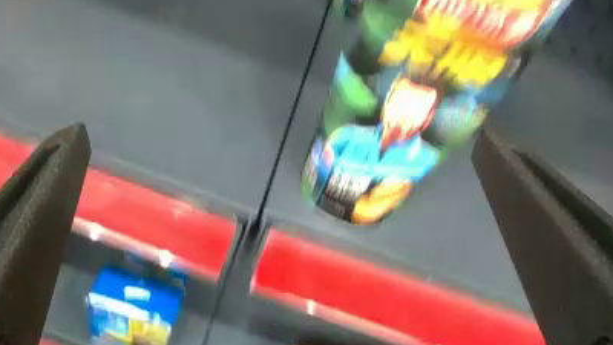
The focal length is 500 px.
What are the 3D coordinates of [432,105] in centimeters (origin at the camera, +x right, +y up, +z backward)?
(5.7, 3.1, -23.8)

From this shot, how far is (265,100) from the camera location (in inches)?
14.09

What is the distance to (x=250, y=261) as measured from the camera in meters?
0.31

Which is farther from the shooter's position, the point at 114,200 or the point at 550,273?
the point at 114,200

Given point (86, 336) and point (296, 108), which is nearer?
point (296, 108)

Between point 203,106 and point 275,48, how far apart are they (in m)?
0.09

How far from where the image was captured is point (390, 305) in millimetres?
305

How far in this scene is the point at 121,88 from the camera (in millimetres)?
329

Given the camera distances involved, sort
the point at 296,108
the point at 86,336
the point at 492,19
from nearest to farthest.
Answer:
the point at 492,19
the point at 296,108
the point at 86,336

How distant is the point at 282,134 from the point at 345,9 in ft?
0.49

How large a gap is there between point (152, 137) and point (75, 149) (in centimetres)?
20.9

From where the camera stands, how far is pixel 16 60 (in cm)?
31.7

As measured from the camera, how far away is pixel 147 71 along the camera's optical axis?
13.58 inches

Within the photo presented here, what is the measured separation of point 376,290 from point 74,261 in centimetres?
49.8

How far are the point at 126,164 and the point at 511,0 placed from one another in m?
0.22

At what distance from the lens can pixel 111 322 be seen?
1.784ft

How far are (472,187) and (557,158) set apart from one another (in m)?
0.09

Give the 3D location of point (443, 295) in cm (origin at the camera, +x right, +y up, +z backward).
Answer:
(7.8, -7.1, -30.4)

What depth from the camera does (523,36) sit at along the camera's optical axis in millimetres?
209

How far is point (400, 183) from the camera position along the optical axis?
0.914 ft

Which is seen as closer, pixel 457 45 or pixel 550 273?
pixel 550 273

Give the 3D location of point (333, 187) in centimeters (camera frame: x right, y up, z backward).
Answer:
(1.4, -0.9, -28.7)

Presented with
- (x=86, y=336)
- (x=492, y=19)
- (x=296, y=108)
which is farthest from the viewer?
(x=86, y=336)
